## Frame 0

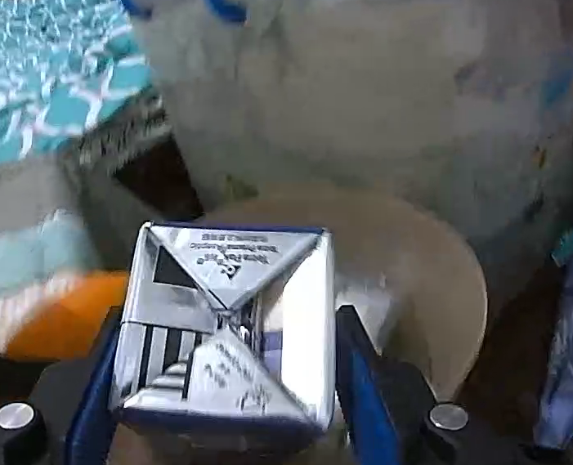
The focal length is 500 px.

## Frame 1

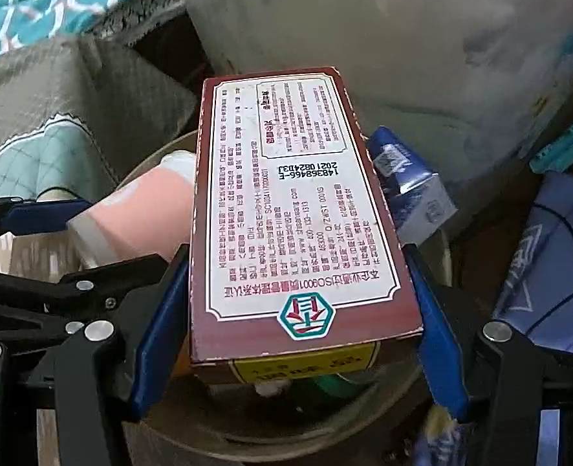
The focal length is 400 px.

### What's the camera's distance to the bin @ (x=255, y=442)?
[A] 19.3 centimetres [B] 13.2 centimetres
A

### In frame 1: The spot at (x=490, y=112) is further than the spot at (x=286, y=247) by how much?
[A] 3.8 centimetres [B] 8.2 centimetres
B

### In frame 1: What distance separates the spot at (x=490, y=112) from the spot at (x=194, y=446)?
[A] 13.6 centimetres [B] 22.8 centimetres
B

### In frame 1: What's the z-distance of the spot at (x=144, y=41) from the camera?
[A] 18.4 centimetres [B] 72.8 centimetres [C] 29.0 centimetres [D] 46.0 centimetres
D

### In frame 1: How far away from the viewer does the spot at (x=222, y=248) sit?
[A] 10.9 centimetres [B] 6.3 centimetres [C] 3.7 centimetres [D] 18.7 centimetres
A

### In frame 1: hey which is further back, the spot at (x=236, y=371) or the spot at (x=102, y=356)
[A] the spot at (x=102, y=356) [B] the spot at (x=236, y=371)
B

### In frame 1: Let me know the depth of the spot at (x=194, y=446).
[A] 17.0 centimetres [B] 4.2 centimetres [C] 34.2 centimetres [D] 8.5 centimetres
A

